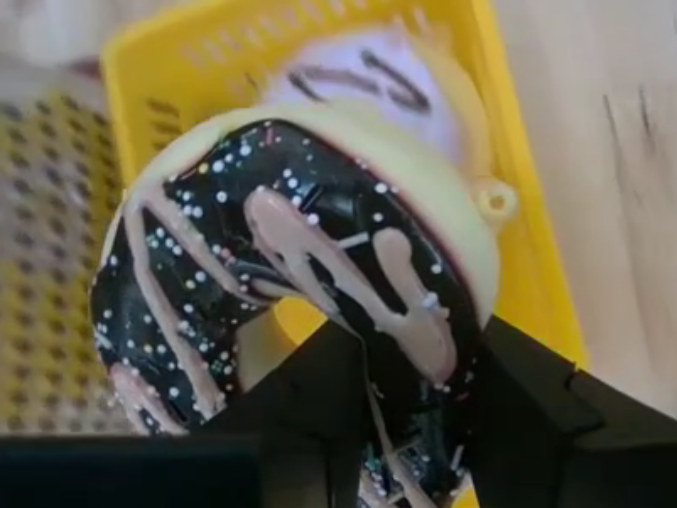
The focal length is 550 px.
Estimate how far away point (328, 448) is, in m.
0.057
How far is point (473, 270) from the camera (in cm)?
7.5
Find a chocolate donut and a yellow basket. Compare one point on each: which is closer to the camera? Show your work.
Chocolate donut: pixel (299, 203), depth ≈ 7.8 cm
Yellow basket: pixel (191, 63), depth ≈ 17.4 cm
Comparison: 7.8 < 17.4
Answer: chocolate donut
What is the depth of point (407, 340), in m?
0.078
